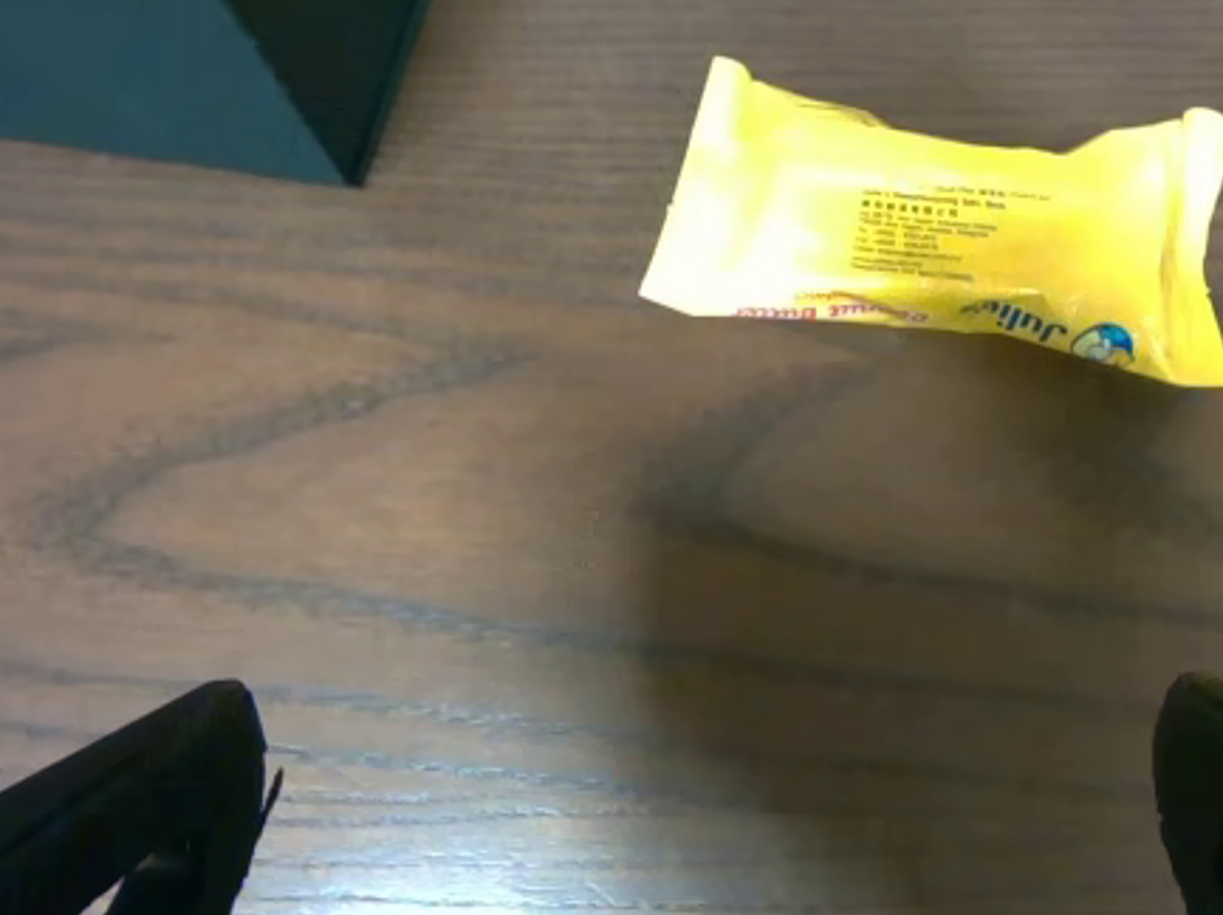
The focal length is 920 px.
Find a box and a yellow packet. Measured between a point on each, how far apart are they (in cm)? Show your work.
Box: at (199, 40), depth ≈ 18.4 cm
Yellow packet: at (851, 221), depth ≈ 20.2 cm
Offset across the image ≈ 13.9 cm
Depth offset = 20.2 - 18.4 = 1.8 cm
Straight-line distance = √(offset across the image² + depth offset²) = √(13.9² + 1.8²) = 14.0 cm
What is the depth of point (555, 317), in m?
0.220
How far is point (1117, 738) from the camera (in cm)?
18.6
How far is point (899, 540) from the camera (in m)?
0.200
